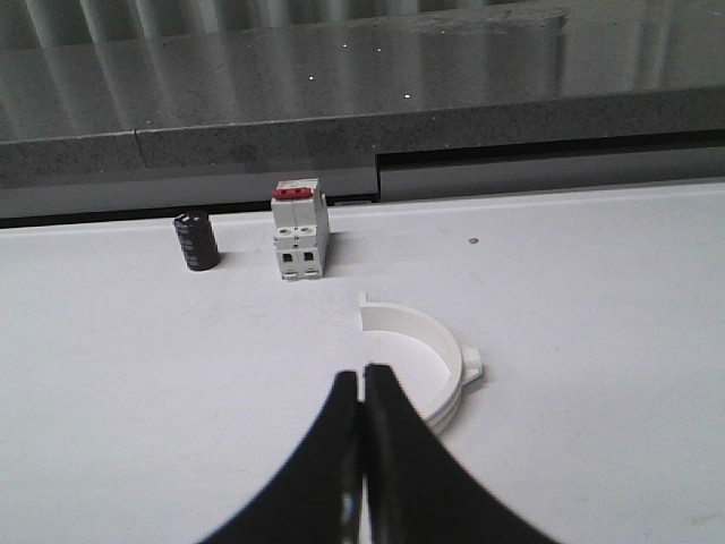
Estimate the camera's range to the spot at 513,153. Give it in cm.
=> About 55.5 cm.
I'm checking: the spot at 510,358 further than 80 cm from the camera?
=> No.
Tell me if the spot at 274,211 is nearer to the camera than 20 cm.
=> No.
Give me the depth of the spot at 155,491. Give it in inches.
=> About 12.0 in.
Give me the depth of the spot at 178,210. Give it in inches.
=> About 23.6 in.
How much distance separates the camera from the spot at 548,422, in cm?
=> About 31.7 cm.
